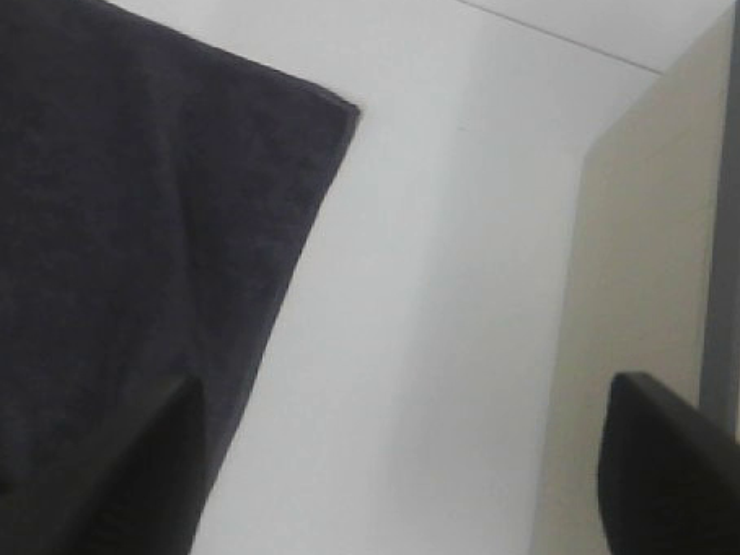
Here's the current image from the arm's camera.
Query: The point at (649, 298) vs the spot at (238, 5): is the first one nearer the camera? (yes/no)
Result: Yes.
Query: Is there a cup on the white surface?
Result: No, there isn't.
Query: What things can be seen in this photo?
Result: A dark cloth on a white surface, a beige object with a dark edge on the right, and two dark gripper fingers.
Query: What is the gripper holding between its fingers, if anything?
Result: The gripper is open and isn't holding anything between its fingers.
